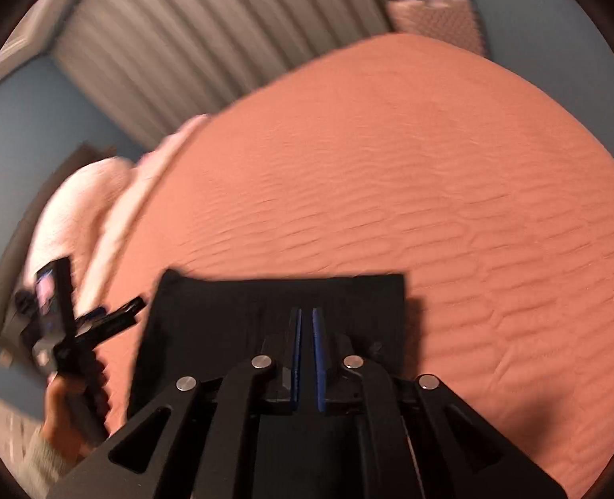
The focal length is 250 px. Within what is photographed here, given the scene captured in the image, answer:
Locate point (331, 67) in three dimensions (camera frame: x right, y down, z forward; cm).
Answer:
(8.3, -62.8, 67.5)

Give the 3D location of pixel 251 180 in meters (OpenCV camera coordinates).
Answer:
(-0.096, -0.120, 0.409)

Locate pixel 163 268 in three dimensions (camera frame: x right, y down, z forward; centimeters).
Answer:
(-26.4, 3.4, 39.6)

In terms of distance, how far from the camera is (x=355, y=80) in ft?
1.645

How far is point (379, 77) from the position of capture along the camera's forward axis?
460 millimetres

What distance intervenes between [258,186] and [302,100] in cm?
34.3

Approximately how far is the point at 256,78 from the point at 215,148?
3.605ft

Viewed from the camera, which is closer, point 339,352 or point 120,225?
point 339,352

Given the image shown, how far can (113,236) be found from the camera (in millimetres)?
641

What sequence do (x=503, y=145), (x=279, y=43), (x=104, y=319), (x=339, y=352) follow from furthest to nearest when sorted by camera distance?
(x=279, y=43), (x=503, y=145), (x=104, y=319), (x=339, y=352)

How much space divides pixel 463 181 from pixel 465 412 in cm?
23.6

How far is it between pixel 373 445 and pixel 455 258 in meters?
0.176

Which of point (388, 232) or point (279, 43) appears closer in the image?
point (388, 232)

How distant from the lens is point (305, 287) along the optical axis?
0.195 metres

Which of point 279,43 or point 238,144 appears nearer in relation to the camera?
point 238,144

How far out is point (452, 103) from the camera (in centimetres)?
29.2

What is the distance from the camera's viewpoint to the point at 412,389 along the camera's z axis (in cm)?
6.6

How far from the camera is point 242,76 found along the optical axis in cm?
132.7

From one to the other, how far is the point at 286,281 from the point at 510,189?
0.242 metres

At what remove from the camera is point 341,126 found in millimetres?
381

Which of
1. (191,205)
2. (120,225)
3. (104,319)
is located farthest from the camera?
(120,225)

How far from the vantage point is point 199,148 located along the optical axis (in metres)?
0.772

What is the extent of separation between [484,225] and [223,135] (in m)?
0.762
